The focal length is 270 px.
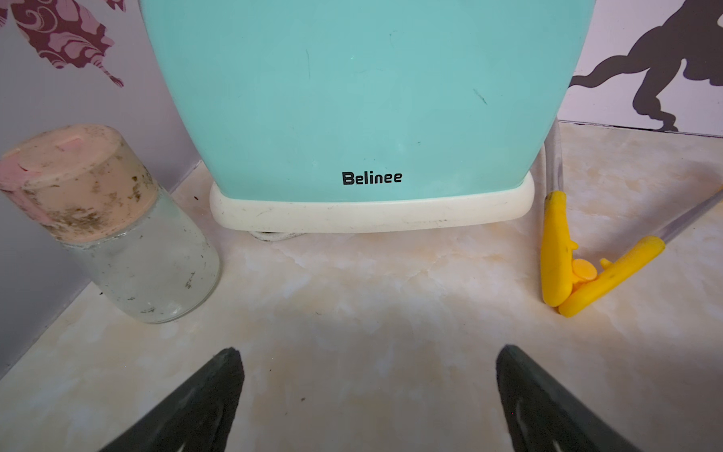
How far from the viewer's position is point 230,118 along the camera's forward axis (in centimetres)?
16.4

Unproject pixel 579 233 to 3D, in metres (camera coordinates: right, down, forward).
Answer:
(0.189, 0.005, 0.230)

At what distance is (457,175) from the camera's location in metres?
0.193

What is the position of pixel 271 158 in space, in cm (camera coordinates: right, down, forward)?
(-6.2, -4.4, 18.4)

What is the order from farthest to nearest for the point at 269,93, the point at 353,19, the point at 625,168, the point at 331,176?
1. the point at 625,168
2. the point at 331,176
3. the point at 269,93
4. the point at 353,19

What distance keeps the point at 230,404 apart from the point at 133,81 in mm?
330

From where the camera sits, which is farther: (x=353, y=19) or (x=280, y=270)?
(x=280, y=270)

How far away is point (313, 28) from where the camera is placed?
129 millimetres

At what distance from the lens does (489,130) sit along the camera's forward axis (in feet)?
0.548

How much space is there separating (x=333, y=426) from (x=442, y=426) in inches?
2.35

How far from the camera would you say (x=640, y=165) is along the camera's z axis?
0.288m

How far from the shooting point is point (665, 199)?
255 mm

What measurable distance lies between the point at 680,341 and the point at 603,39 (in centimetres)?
34.6

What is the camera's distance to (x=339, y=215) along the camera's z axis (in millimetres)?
212

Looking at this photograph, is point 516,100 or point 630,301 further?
point 630,301

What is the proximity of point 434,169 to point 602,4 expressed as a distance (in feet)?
1.120

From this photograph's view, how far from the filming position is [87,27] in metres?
0.234

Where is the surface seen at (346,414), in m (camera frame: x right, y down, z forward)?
(-0.008, 0.099, 0.156)

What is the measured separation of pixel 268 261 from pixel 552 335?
208 millimetres

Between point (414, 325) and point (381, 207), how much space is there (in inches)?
3.26

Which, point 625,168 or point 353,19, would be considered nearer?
point 353,19

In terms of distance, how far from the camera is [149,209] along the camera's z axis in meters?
0.155

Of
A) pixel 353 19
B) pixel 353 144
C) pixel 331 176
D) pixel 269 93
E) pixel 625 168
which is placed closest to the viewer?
pixel 353 19
